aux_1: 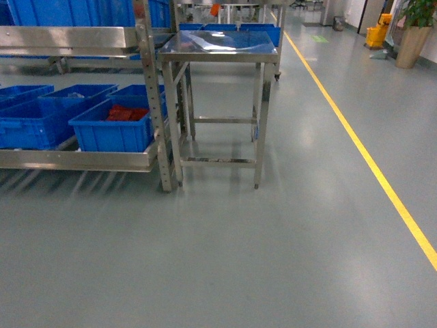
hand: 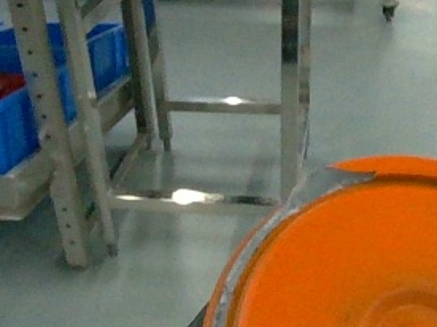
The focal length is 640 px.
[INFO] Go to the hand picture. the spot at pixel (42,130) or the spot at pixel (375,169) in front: the spot at pixel (375,169)
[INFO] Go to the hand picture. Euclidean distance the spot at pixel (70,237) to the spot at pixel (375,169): 1.62 m
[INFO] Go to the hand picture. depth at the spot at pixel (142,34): 1.99 m
